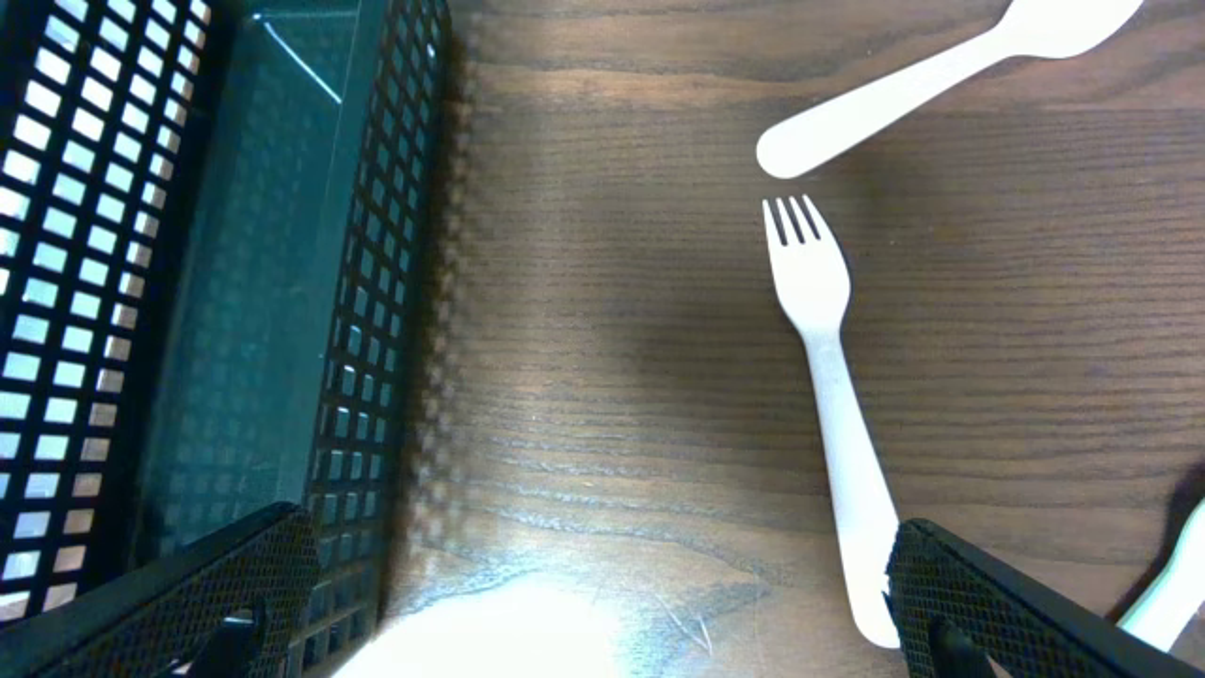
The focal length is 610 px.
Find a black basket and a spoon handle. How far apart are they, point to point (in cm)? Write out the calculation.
Black basket: pixel (219, 125), depth ~ 26.3 cm
Spoon handle: pixel (835, 125), depth ~ 23.7 cm
Difference across the image ~ 25.7 cm
Depth difference = 26.3 - 23.7 = 2.6 cm
Distance = sqrt(difference across the image**2 + depth difference**2) = sqrt(25.7**2 + 2.6**2) = 25.8 cm
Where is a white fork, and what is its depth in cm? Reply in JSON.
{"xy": [804, 253], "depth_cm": 22.1}
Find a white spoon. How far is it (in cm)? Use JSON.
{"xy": [1051, 29], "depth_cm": 23.4}
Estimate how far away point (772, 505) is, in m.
0.209
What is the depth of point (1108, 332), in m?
0.211
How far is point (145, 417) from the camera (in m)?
0.232
